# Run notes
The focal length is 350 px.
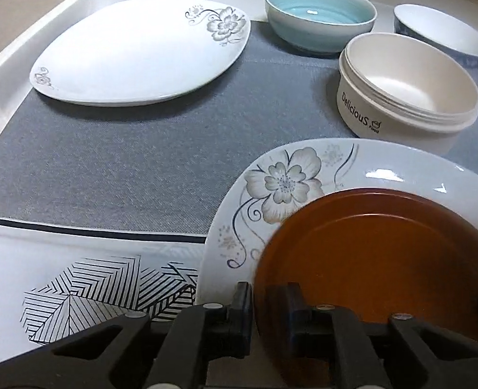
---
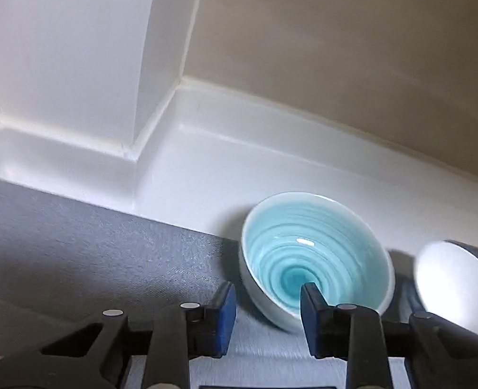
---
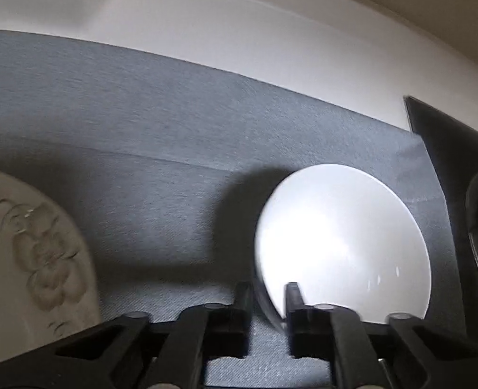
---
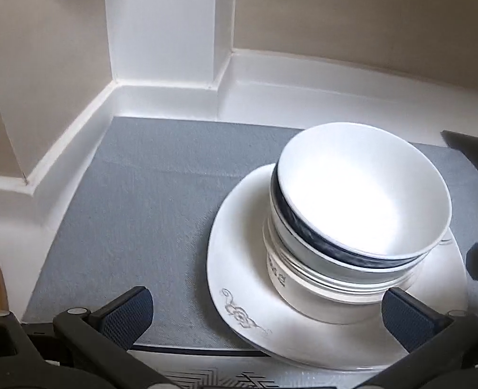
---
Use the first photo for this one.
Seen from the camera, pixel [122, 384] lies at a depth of 68 millimetres.
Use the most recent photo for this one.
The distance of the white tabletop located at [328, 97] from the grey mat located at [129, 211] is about 385 millimetres.
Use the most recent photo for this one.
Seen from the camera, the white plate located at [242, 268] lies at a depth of 275 millimetres.
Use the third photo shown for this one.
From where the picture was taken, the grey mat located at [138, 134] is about 254 millimetres away.
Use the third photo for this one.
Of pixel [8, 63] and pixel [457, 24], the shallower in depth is pixel [8, 63].
